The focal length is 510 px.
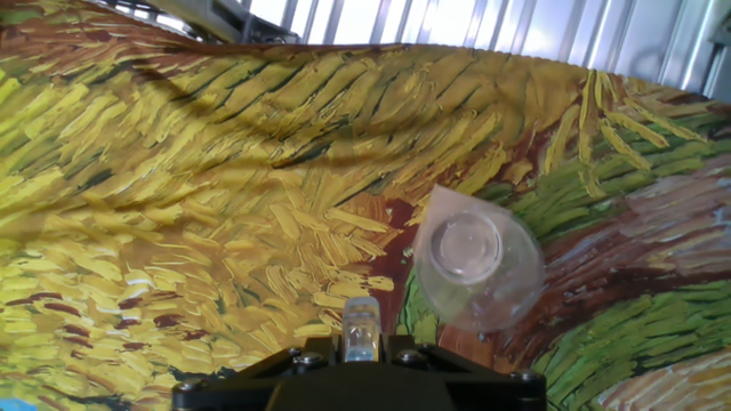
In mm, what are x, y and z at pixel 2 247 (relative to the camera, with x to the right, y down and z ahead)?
(-342, 44, 484)

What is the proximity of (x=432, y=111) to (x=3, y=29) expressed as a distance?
0.397m

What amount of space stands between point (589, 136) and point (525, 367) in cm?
20.9

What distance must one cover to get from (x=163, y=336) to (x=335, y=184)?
0.708ft

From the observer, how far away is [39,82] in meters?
0.474

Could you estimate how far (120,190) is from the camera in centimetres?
47.4

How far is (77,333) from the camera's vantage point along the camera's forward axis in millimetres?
491

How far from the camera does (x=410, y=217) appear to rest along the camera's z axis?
1.510 feet

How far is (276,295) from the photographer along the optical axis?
474 millimetres

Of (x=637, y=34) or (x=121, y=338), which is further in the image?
(x=121, y=338)

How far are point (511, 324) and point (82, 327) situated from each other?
39.5 cm

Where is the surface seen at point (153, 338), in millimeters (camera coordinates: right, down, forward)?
(-202, 129, 486)

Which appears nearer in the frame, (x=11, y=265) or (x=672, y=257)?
(x=672, y=257)

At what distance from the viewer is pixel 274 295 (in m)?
0.474

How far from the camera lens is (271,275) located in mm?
473

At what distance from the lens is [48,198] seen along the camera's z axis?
1.572 ft

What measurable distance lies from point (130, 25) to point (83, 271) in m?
0.229

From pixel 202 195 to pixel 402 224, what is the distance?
0.182m

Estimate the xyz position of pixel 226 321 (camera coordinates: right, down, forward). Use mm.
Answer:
(-132, 112, 480)

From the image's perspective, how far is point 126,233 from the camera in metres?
0.472

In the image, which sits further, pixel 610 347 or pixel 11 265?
pixel 11 265
